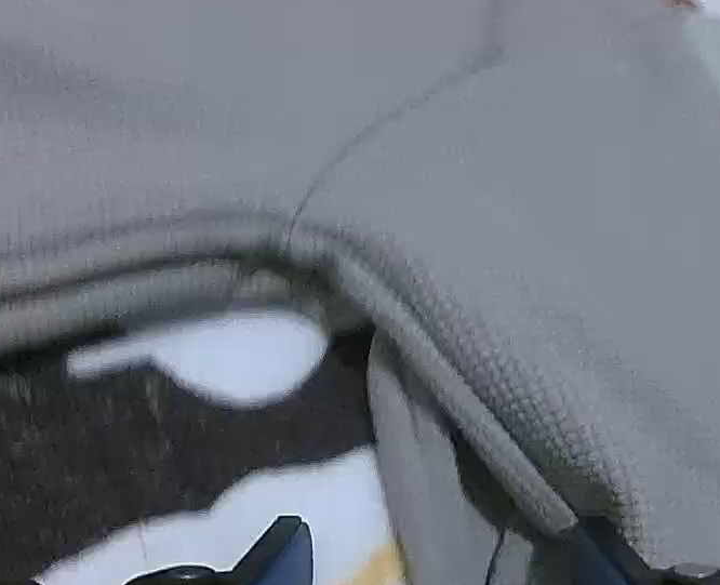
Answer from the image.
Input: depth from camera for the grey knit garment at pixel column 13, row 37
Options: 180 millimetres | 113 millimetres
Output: 180 millimetres
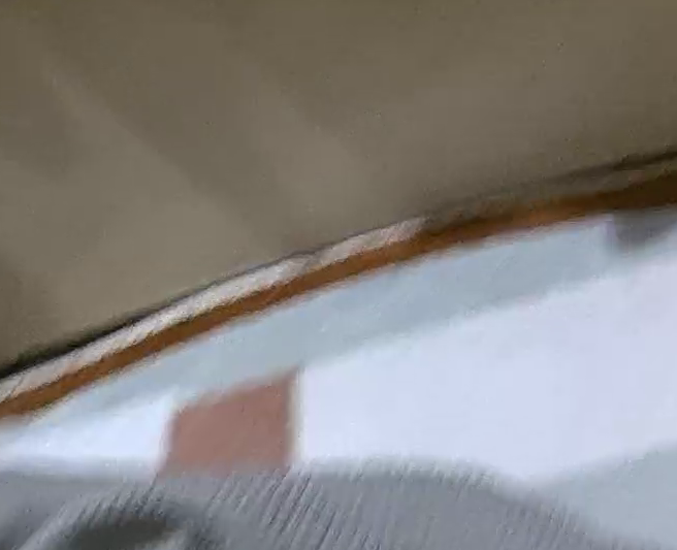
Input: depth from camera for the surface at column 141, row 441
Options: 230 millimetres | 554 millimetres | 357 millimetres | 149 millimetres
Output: 230 millimetres
